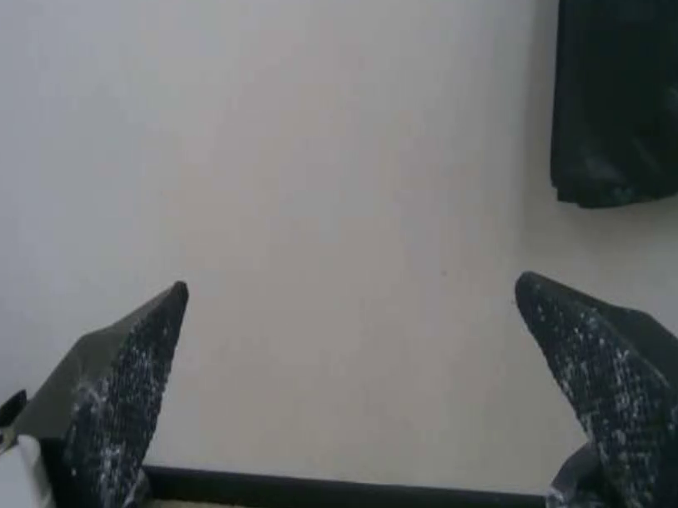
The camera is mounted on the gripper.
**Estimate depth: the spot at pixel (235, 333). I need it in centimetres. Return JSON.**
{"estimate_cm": 61.2}

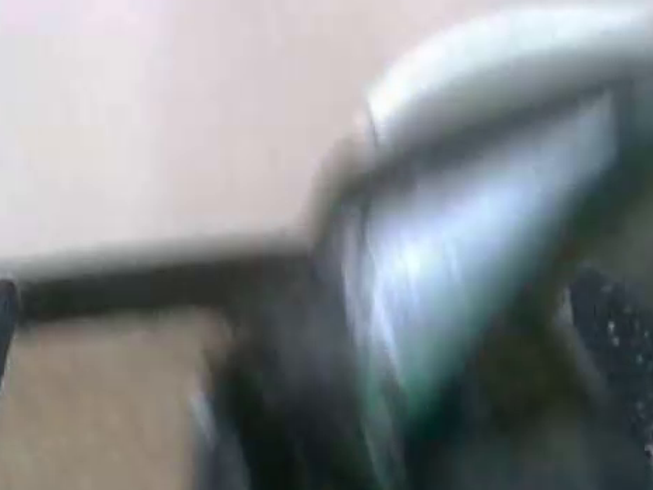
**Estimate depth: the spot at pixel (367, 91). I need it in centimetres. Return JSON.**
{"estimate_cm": 55.4}

